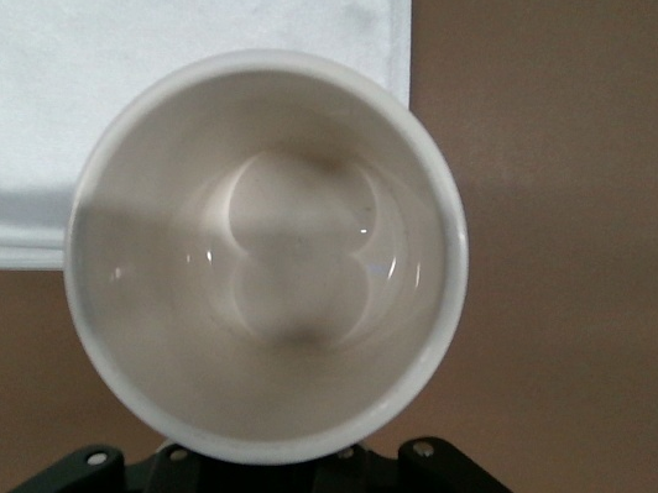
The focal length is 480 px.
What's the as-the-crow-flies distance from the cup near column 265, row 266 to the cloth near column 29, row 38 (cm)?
Approximately 22.1cm.

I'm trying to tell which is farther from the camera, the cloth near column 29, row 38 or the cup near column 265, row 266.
The cloth.

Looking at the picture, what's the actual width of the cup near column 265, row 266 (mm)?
Approximately 91mm.

